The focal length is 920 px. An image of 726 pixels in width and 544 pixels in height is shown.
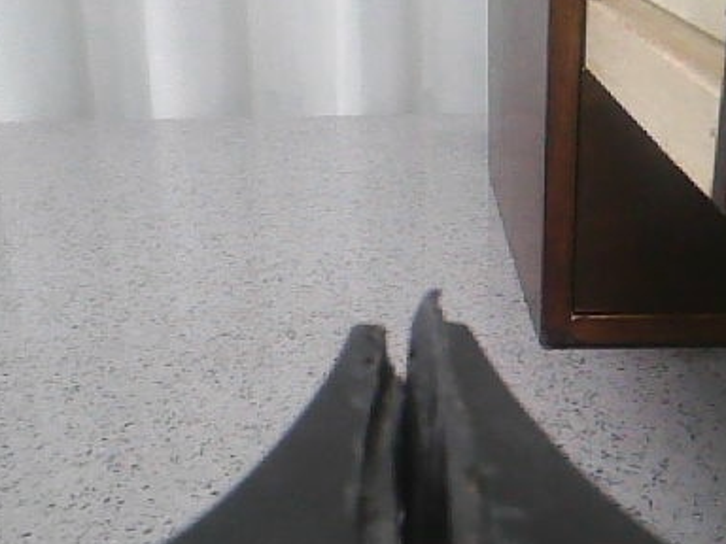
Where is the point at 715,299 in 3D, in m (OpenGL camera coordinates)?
(0.139, -0.011, -0.364)

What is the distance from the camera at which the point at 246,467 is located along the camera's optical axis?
1.019ft

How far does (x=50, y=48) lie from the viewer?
777mm

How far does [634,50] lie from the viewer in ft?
0.88

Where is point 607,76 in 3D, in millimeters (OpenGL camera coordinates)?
(82, 65, -303)

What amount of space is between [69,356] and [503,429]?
13.04 inches

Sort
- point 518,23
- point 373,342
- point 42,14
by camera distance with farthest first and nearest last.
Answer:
point 42,14, point 518,23, point 373,342

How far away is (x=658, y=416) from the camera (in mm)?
326

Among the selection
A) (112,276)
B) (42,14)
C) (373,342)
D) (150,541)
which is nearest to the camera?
(373,342)

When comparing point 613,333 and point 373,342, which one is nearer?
point 373,342

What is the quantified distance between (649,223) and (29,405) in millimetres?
242

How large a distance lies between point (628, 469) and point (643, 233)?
9.8 centimetres

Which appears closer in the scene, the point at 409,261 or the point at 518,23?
the point at 518,23

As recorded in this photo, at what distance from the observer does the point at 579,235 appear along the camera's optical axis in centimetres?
35.9

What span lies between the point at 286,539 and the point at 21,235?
499 millimetres

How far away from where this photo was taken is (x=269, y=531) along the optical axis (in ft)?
0.23

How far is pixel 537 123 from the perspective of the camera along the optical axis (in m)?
0.37

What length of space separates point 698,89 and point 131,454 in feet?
0.71

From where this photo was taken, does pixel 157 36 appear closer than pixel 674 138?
No

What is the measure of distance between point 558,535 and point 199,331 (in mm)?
346

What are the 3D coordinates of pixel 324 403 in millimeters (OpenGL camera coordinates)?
(-4, -13, -96)

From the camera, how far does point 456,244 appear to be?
0.49 m

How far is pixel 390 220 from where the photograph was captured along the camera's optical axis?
0.53m
